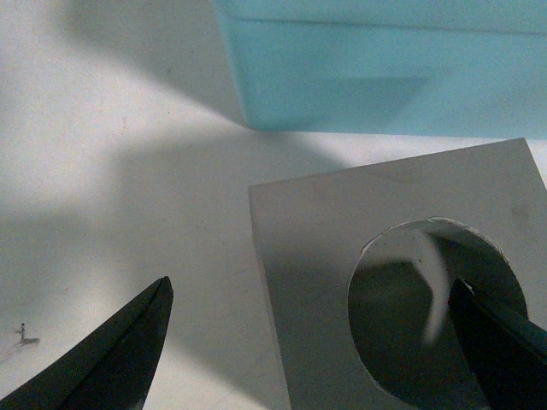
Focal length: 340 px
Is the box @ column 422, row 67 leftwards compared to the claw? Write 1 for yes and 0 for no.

0

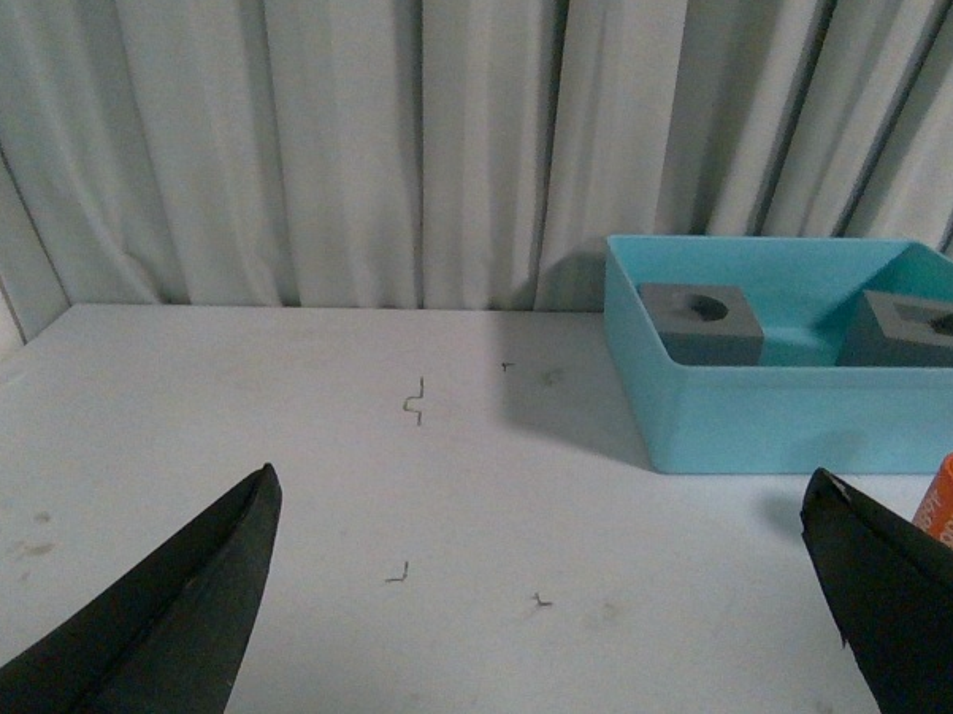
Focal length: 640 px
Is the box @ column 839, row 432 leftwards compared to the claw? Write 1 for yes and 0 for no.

0

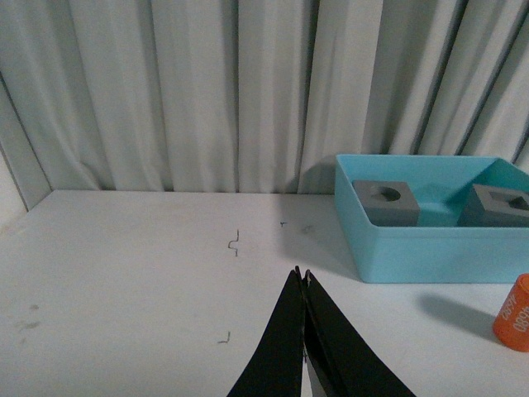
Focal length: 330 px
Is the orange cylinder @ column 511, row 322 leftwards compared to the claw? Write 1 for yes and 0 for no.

0

